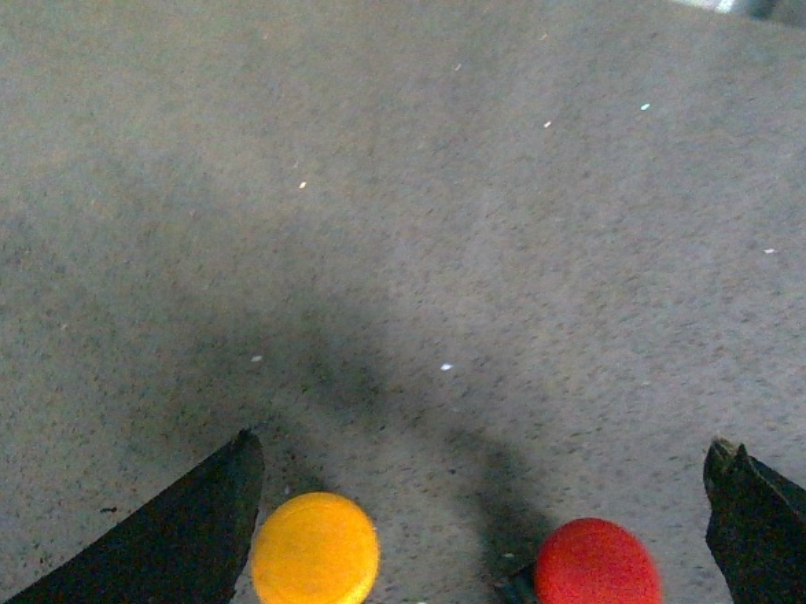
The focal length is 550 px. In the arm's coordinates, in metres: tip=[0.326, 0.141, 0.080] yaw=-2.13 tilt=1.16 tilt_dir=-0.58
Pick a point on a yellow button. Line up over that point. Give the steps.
Yellow button: at (316, 560)
Where the gripper would land: (422, 603)
Offset right in the image ≈ -0.036 m
Offset up in the image ≈ -0.003 m
Image right, in the arm's axes = (cos(yaw), sin(yaw)) = (cos(-2.13), sin(-2.13)) = (-0.531, -0.848)
Image up, in the arm's axes = (-sin(yaw), cos(yaw)) = (0.848, -0.531)
Move = offset right × image right + offset up × image up = -0.036 × (-0.531, -0.848) + (-0.003) × (0.848, -0.531) = (0.017, 0.032) m
New position = tip + move = (0.326, 0.141) + (0.017, 0.032) = (0.343, 0.173) m
Distance to move = √(0.017² + 0.032²) = 0.036 m
Lined up before moving (within 0.02 m)? 0.036 ≥ 0.02, so no
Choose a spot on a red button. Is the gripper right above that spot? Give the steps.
Red button: at (597, 585)
Where the gripper would land: (422, 603)
Offset right in the image ≈ 0.046 m
Offset up in the image ≈ -0.006 m (measured parallel to the ground, though from here the point appears above the landing spot)
Image right, in the arm's axes = (cos(yaw), sin(yaw)) = (cos(-2.13), sin(-2.13)) = (-0.531, -0.848)
Image up, in the arm's axes = (-sin(yaw), cos(yaw)) = (0.848, -0.531)
Move = offset right × image right + offset up × image up = 0.046 × (-0.531, -0.848) + (-0.006) × (0.848, -0.531) = (-0.030, -0.036) m
New position = tip + move = (0.326, 0.141) + (-0.030, -0.036) = (0.296, 0.105) m
Distance to move = √((-0.030)² + (-0.036)²) = 0.047 m
Lined up (within 0.02 m)? 0.047 ≥ 0.02, so no
